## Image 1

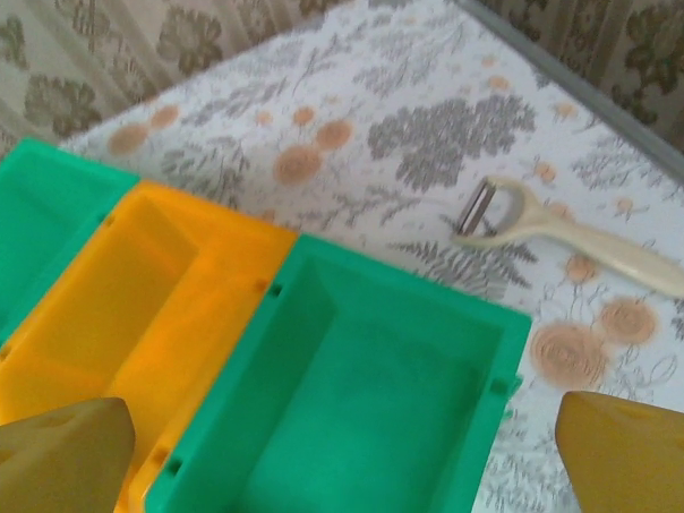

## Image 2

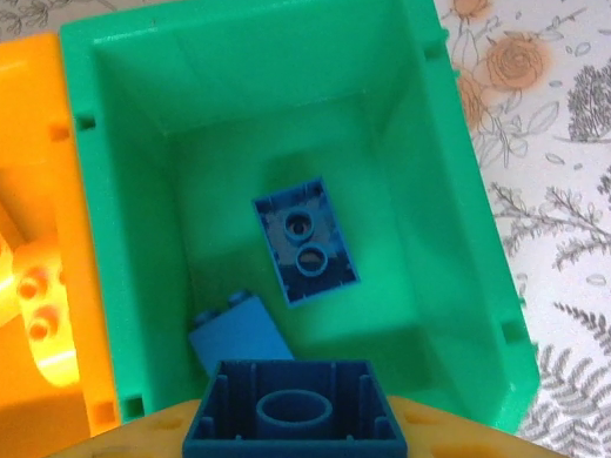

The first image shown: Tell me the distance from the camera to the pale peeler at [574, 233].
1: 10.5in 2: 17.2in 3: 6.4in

1: 10.5in

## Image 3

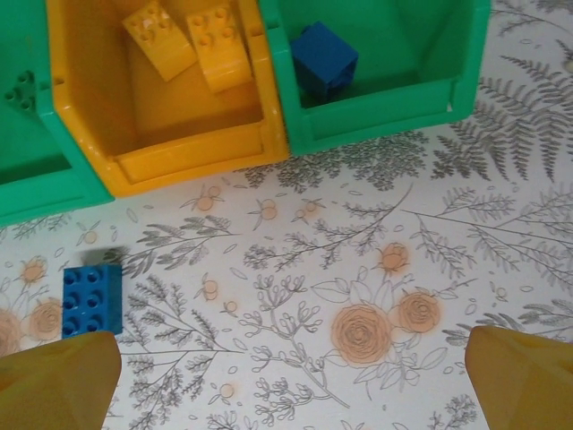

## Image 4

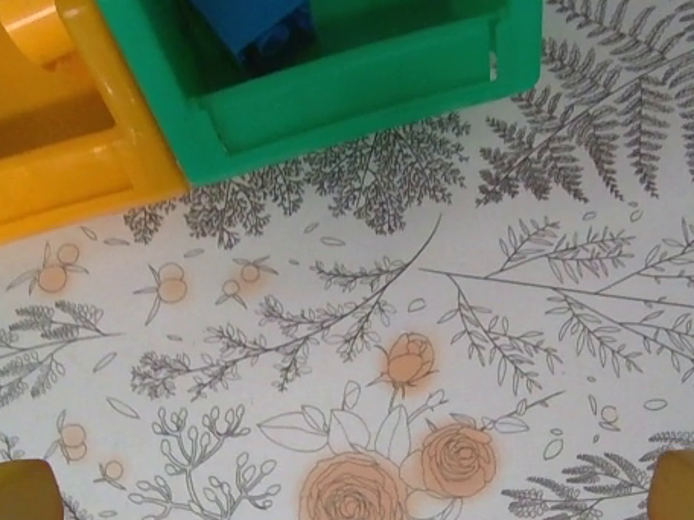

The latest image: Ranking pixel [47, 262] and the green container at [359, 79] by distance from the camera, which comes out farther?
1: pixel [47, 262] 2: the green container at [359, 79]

1: pixel [47, 262]

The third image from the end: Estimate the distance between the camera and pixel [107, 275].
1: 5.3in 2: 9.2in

1: 5.3in

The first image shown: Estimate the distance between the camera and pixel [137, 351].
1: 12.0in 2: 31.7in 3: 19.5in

1: 12.0in

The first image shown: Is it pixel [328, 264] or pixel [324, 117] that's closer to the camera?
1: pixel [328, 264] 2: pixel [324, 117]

1: pixel [328, 264]

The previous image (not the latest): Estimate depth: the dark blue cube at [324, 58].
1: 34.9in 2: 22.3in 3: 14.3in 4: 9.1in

4: 9.1in

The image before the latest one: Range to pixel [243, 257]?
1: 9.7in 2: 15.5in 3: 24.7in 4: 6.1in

1: 9.7in

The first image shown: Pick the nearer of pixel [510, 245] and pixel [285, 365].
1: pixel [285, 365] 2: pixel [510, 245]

1: pixel [285, 365]

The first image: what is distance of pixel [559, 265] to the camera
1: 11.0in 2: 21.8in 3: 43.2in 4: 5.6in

1: 11.0in

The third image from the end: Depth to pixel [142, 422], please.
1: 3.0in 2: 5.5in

1: 3.0in

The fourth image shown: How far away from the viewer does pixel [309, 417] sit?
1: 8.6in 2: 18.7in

1: 8.6in

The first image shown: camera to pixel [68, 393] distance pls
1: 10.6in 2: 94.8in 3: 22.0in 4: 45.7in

1: 10.6in

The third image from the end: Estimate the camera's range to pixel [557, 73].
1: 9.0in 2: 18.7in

1: 9.0in

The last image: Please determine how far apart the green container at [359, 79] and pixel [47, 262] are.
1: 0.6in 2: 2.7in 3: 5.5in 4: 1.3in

3: 5.5in

